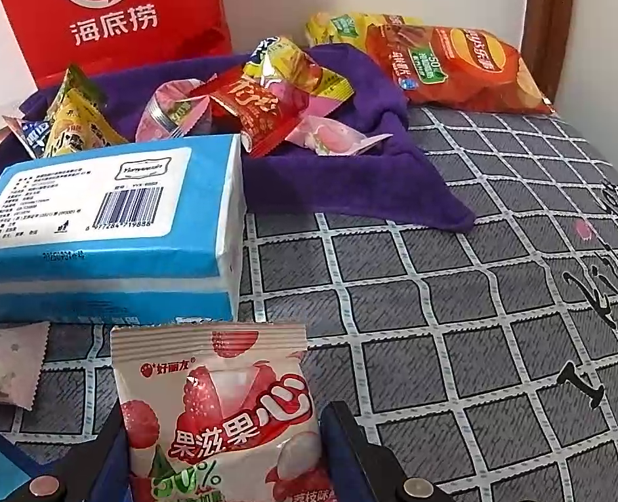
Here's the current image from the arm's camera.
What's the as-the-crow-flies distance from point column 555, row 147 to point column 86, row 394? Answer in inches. 17.0
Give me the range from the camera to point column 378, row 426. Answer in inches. 6.2
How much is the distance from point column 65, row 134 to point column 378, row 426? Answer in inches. 10.3
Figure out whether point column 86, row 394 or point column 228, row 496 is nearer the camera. point column 228, row 496
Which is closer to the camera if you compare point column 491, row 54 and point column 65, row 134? point column 65, row 134
